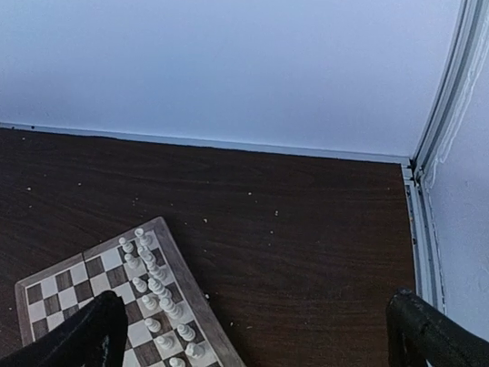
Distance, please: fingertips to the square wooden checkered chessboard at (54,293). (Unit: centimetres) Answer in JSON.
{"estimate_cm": 43}
